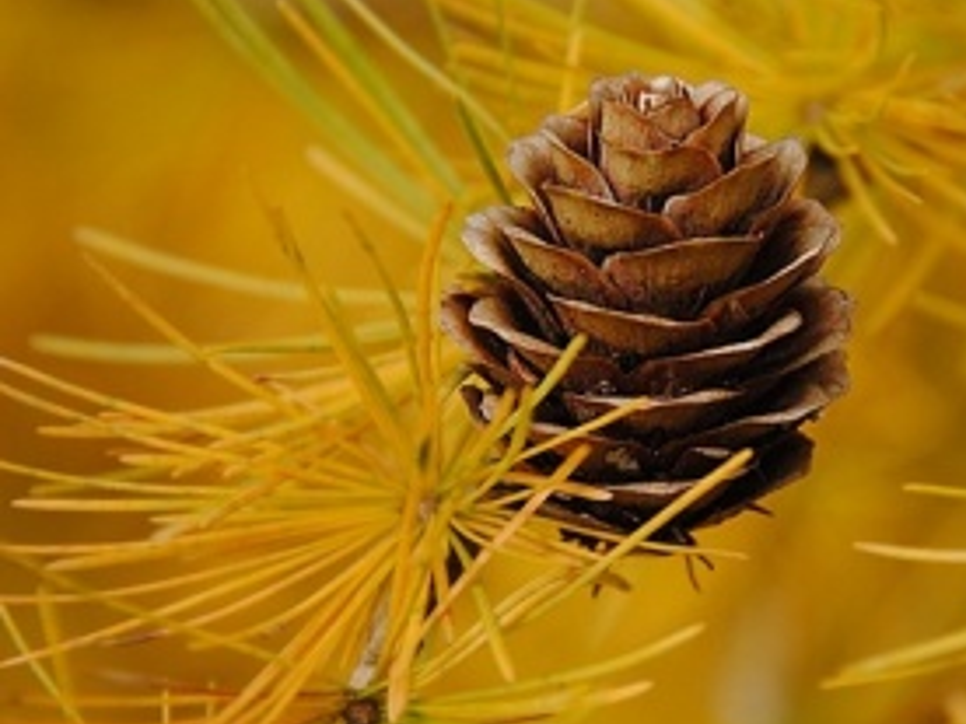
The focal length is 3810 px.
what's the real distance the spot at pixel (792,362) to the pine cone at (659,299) 10 mm
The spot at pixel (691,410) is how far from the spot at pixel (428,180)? 44 mm
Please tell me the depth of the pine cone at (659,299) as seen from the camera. 251 mm
